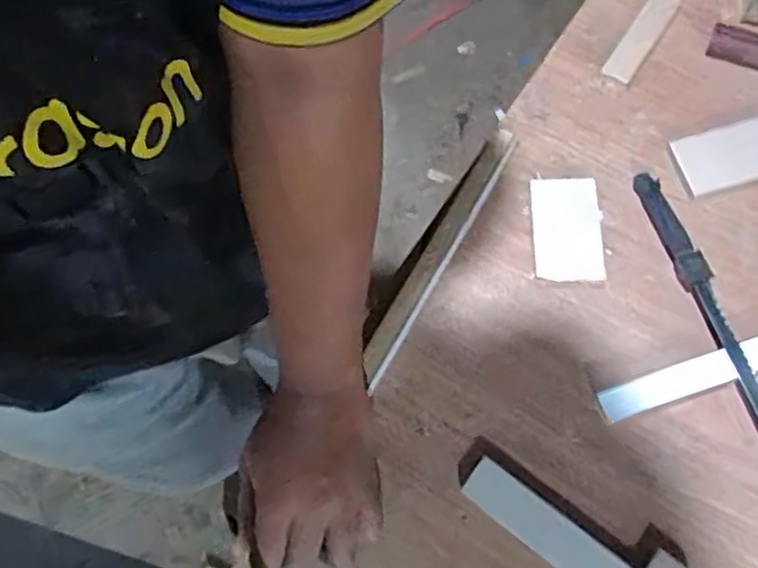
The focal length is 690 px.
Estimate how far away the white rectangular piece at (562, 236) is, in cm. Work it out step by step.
Endpoints: (563, 178), (570, 282)
Actual size ~ 8.7 cm
Apparent size = sqrt((570 - 563)**2 + (282 - 178)**2) = 104 px
Depth = focal length * actual size / apparent size = 690 * 8.7 / 104 = 57.7 cm
